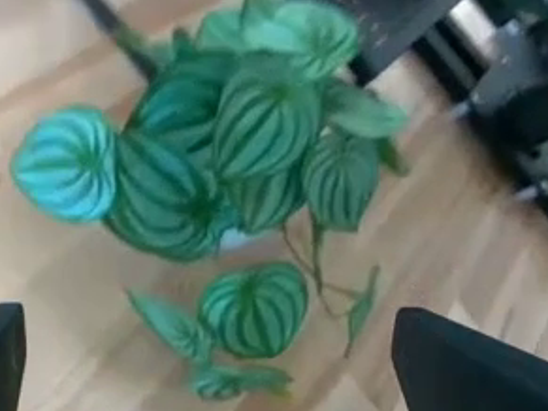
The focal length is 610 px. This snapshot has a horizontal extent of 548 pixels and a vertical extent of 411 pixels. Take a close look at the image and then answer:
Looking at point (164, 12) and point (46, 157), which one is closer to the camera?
point (46, 157)

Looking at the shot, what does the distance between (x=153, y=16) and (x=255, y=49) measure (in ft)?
0.69

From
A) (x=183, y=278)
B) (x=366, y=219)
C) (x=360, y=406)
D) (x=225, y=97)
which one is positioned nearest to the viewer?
(x=225, y=97)

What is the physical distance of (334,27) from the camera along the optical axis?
12.31 inches

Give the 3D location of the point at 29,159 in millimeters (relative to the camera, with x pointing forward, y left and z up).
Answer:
(284, 120, 23)

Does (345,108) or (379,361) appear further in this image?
(379,361)

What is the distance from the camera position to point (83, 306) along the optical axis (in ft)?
1.05

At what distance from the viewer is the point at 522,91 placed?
68.3 cm

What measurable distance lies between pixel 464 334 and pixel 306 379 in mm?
316

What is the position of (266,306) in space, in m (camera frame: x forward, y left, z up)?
(0.305, 0.005, -0.050)

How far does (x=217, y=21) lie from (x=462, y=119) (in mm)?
403

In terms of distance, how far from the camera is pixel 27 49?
14.40 inches

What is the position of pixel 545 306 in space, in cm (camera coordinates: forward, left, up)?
(61.3, -24.3, -9.4)

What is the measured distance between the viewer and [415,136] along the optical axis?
1.970 feet

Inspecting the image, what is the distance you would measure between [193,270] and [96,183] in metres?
0.11

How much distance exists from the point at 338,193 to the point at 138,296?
0.384ft

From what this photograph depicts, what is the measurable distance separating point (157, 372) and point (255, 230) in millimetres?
104

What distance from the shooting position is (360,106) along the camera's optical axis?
1.075 ft

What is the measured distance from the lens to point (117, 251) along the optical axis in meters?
0.35

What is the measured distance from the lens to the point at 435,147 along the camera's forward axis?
24.15 inches

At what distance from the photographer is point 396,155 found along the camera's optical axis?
341 mm

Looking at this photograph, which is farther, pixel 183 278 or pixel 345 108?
pixel 183 278

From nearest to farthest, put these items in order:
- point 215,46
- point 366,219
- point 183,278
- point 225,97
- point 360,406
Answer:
point 225,97, point 215,46, point 183,278, point 360,406, point 366,219
